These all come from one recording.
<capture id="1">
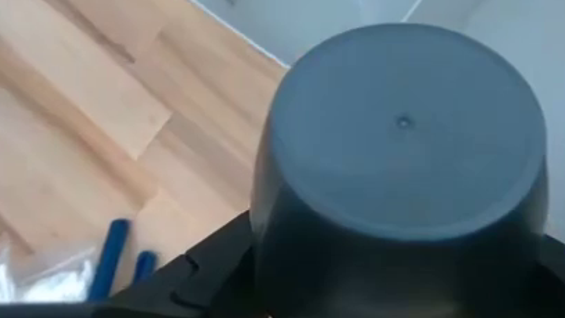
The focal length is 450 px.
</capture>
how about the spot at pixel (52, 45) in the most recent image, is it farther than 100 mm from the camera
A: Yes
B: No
A
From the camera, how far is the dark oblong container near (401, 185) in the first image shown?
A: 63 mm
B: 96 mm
A
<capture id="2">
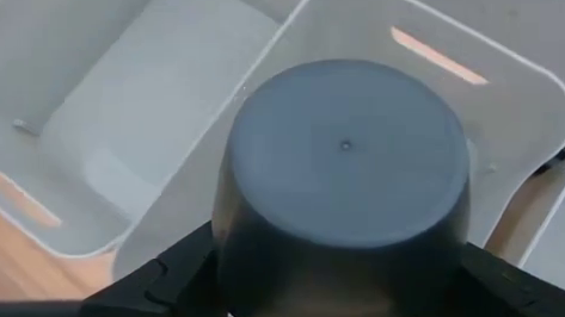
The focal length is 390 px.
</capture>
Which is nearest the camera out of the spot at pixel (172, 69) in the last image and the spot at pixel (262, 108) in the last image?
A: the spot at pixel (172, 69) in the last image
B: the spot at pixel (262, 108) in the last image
B
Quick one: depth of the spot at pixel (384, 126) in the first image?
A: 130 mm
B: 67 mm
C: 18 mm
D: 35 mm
B
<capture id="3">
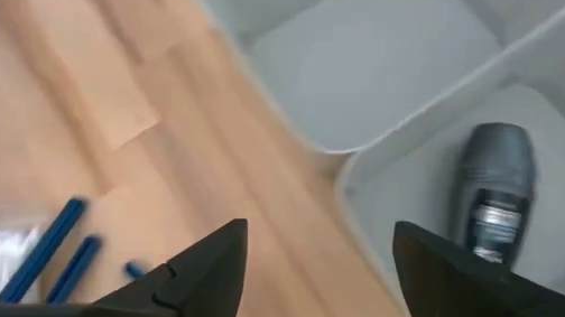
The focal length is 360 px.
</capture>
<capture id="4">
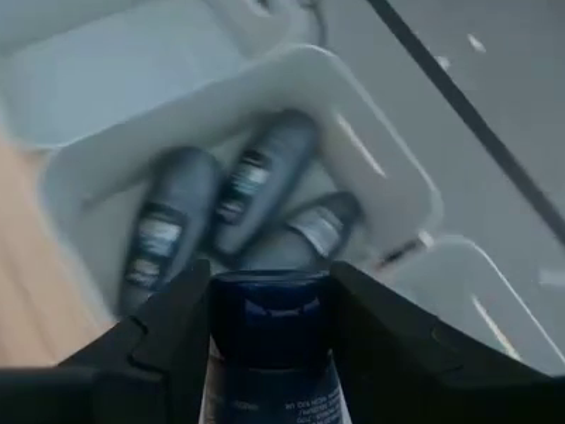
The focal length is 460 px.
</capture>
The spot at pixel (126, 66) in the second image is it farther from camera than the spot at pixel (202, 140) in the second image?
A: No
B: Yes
B
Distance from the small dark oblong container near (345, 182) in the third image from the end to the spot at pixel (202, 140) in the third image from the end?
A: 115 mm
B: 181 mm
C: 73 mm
A
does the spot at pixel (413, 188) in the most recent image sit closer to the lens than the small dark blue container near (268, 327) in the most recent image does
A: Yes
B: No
B
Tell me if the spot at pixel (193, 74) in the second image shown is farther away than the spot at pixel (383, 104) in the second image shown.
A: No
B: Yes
B
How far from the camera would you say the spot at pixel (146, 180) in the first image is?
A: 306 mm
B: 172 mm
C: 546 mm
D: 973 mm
A
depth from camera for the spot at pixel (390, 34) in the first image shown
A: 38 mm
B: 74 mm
B
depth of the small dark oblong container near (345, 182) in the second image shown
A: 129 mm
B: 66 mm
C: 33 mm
B
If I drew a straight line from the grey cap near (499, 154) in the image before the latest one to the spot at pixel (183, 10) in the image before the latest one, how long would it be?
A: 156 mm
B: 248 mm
B
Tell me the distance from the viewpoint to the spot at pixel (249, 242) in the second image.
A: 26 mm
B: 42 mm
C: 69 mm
C
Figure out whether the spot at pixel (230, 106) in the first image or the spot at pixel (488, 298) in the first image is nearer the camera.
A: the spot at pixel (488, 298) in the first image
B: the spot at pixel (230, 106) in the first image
A
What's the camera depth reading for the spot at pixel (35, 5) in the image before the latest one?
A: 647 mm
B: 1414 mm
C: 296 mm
C
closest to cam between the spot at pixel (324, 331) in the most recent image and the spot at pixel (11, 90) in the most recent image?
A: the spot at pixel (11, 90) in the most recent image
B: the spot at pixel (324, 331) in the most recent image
B
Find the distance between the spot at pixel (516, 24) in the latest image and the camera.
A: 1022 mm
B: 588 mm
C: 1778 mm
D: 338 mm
C
